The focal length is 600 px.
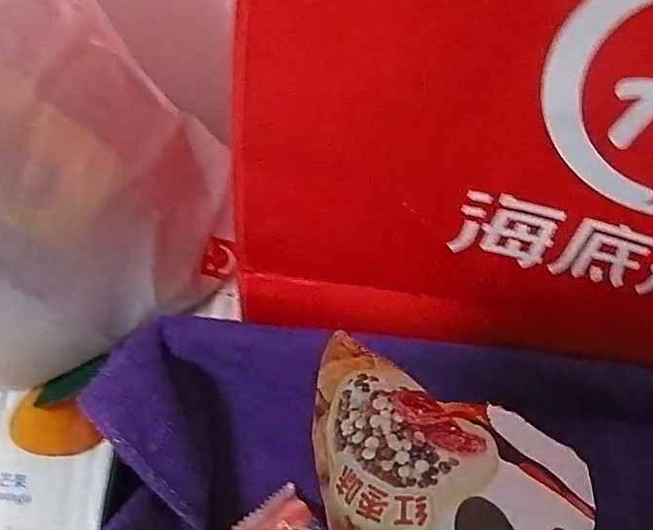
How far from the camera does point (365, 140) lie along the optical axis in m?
0.150

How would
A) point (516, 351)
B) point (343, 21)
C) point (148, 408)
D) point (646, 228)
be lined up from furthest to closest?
point (516, 351) → point (148, 408) → point (646, 228) → point (343, 21)

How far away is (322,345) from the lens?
7.94 inches

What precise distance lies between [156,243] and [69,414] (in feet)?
0.242

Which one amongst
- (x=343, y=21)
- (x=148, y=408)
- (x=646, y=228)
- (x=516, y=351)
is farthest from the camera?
(x=516, y=351)

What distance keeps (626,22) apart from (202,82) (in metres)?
0.194

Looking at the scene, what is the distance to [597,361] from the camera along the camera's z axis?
0.207 metres

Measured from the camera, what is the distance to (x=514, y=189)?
0.157m

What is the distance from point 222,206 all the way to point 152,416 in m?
0.105

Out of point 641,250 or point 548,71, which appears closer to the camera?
point 548,71

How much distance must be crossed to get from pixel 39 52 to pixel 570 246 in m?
0.167

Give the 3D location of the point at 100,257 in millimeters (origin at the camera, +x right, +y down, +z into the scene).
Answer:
(-75, -6, 188)

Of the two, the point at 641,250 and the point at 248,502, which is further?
the point at 248,502

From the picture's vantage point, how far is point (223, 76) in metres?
0.260

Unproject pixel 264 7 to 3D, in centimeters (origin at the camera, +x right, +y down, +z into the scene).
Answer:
(-1.5, -5.7, 12.2)

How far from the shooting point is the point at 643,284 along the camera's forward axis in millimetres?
177

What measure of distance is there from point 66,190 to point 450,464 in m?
0.138

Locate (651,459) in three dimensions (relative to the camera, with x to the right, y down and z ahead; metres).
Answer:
(0.137, 0.079, 0.214)

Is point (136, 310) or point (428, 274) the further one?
point (136, 310)

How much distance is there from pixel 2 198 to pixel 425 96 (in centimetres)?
11.2

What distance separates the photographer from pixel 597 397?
0.212m

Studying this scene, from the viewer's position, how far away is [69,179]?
0.167 metres

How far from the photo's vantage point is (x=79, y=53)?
0.166m
